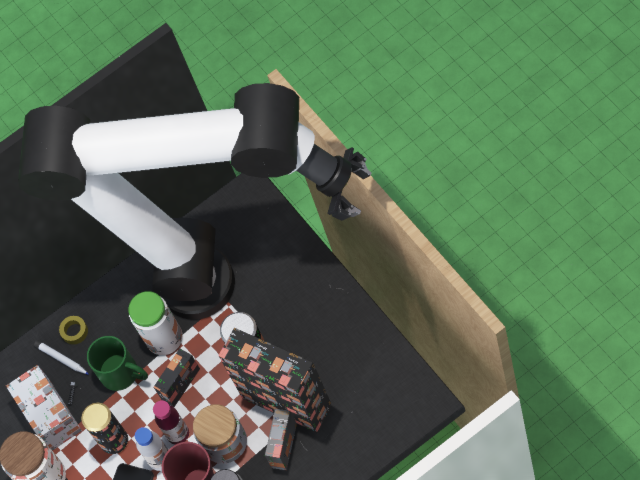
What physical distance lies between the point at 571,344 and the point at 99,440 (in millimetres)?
1301

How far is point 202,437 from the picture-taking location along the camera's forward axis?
11.526 ft

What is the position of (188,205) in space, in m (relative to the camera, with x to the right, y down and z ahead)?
(-0.277, -0.073, 4.250)

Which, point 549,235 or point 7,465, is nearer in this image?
point 7,465

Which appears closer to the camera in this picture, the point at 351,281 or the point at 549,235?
the point at 351,281

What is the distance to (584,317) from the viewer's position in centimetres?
446.9

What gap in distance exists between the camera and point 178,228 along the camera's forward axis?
11.642 ft

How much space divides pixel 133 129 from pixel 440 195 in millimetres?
1526

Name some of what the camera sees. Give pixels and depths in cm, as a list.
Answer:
- box (275, 378): 340.9 cm

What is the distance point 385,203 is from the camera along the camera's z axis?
3.51 m

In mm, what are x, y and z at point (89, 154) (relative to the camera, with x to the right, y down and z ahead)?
(-369, -137, 3230)

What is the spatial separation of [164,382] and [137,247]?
0.862 feet

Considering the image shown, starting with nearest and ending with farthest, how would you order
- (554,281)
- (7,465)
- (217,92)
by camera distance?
(7,465)
(554,281)
(217,92)

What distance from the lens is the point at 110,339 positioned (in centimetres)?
363.8

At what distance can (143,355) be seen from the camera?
12.152 feet

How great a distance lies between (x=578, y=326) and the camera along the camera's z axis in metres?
4.46

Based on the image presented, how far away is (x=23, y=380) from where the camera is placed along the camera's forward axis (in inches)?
143.02

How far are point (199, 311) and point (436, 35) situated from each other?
1391 mm
